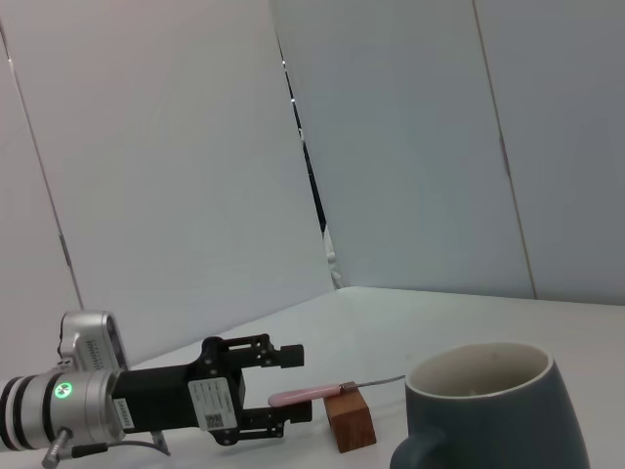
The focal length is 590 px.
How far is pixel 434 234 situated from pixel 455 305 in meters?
0.119

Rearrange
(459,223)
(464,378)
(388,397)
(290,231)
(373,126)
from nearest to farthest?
1. (464,378)
2. (388,397)
3. (459,223)
4. (373,126)
5. (290,231)

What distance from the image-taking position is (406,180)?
0.892 m

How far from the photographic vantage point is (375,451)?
443 mm

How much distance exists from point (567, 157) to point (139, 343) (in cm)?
65.4

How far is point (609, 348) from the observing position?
0.539m

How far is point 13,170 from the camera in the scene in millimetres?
832

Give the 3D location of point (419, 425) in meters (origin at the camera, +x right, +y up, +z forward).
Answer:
(0.048, -0.091, 0.285)

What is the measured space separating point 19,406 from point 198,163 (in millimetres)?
586

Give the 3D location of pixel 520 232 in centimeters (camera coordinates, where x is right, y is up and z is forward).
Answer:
(24.9, 0.5, 73.7)

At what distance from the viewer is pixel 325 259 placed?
109.6cm

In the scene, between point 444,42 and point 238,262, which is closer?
point 444,42

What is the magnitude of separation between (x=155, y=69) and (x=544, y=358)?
2.674 feet

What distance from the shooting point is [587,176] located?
0.644 m

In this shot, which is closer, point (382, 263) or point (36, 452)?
point (36, 452)

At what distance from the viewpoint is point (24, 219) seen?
2.743ft

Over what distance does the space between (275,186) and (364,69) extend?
0.858ft

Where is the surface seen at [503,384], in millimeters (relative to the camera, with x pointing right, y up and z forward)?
(98, -79, 315)

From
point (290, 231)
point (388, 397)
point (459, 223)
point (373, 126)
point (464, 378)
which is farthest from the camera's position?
point (290, 231)

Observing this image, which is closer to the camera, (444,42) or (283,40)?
(444,42)

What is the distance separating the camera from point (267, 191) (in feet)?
3.409

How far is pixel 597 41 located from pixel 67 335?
22.49 inches

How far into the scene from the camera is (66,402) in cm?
44.8
